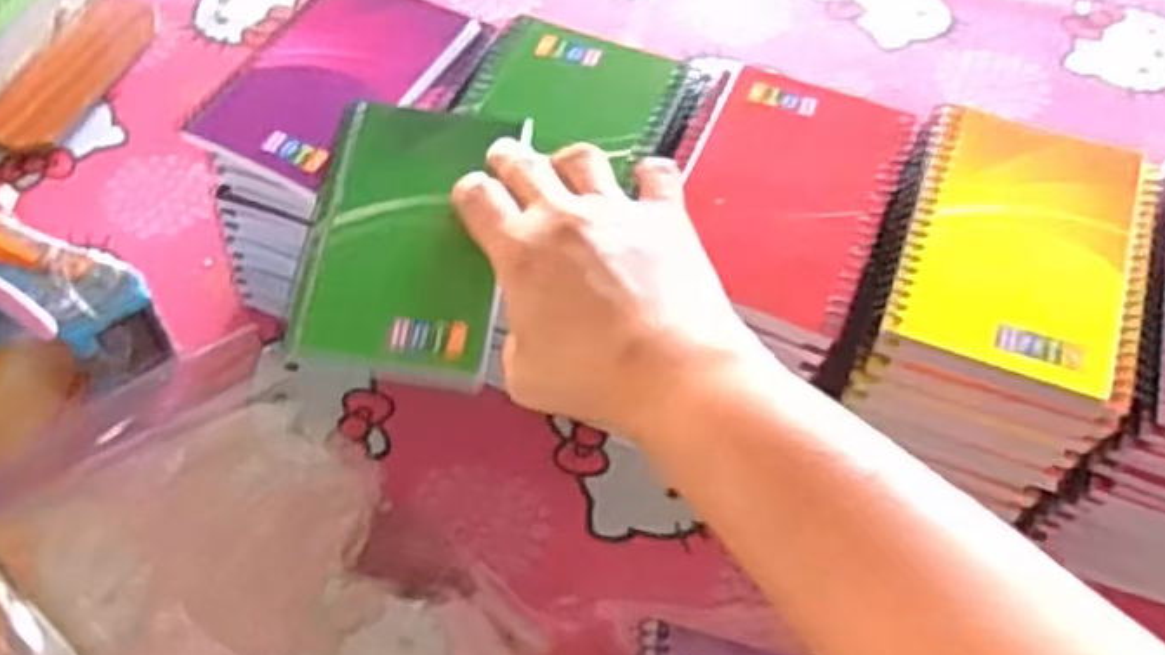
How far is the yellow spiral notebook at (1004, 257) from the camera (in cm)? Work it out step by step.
Edge pixels: (1057, 133), (996, 371)
True size ≈ 9.9 cm
Size in pixels = √((1057 − 996)² + (371 − 133)²) = 246 px
Focal length ≈ 1110 px
Depth = focal length × true size / size in pixels = 1110 × 9.9 / 246 = 44.7 cm
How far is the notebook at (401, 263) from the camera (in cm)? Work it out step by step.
Edge pixels: (424, 109), (382, 377)
True size ≈ 11.3 cm
Size in pixels = √((424 − 382)² + (377 − 109)²) = 271 px
Depth = focal length × true size / size in pixels = 1110 × 11.3 / 271 = 46.3 cm
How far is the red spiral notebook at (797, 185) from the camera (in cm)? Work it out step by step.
Edge pixels: (849, 94), (753, 327)
True size ≈ 10.8 cm
Size in pixels = √((849 − 753)² + (327 − 94)²) = 252 px
Depth = focal length × true size / size in pixels = 1110 × 10.8 / 252 = 47.6 cm
